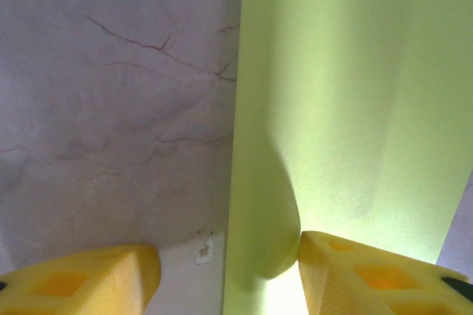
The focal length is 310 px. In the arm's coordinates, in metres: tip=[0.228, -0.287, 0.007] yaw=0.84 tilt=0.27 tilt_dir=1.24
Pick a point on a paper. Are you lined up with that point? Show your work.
Paper: at (353, 130)
Going straight down, the gripper lands at: (219, 247)
Offset right in the picture ≈ 0.039 m
Offset up in the picture ≈ 0.035 m
Picture right, in the arm's axes = (cos(yaw), sin(yaw)) = (cos(0.84), sin(0.84)) = (0.667, 0.745)
Picture up, in the arm's axes = (-sin(yaw), cos(yaw)) = (-0.745, 0.667)
Move = offset right × picture right + offset up × picture up = 0.039 × (0.667, 0.745) + 0.035 × (-0.745, 0.667) = (0.000, 0.052) m
Target = tip + move = (0.228, -0.287) + (0.000, 0.052) = (0.228, -0.235) m
Length of the move = √(0.000² + 0.052²) = 0.052 m
Lined up (within 0.02 m)? 0.052 ≥ 0.02, so no
